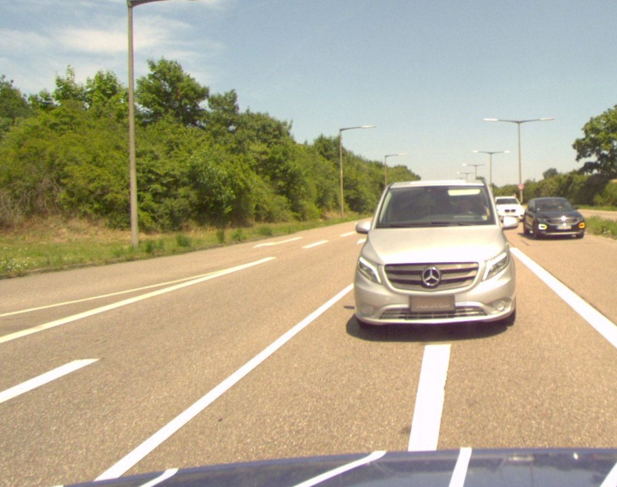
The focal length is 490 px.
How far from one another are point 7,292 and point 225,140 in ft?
67.1

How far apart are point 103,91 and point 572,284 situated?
30.9m

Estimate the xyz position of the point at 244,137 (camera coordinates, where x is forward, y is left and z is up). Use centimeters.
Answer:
(3302, 346, 666)

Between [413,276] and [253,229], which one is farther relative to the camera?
[253,229]

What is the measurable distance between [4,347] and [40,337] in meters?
0.45

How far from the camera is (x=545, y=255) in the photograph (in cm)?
1245

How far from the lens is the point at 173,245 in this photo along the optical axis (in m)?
22.3

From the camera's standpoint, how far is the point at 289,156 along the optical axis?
1546 inches

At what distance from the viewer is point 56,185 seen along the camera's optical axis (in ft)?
83.9

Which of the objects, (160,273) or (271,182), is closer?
(160,273)

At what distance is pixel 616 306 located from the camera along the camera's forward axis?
21.0 ft

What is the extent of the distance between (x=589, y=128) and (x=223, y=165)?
4678cm

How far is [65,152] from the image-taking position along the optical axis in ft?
83.9

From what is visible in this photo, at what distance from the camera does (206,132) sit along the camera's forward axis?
32.8 metres

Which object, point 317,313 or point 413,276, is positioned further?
point 317,313

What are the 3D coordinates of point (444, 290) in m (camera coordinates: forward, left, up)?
(5.12, -1.46, -0.52)

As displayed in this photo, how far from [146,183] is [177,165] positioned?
275 centimetres

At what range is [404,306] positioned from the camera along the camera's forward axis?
16.8 ft

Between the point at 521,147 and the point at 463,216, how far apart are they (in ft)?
132

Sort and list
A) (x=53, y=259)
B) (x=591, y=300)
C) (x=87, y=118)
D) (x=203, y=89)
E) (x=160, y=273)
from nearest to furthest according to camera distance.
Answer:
(x=591, y=300) → (x=160, y=273) → (x=53, y=259) → (x=87, y=118) → (x=203, y=89)

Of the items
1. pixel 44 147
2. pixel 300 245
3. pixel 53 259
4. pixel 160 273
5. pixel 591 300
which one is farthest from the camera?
pixel 44 147

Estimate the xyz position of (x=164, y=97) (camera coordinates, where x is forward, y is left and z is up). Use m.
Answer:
(33.58, 8.05, 8.99)

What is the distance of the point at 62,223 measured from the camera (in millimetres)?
25185
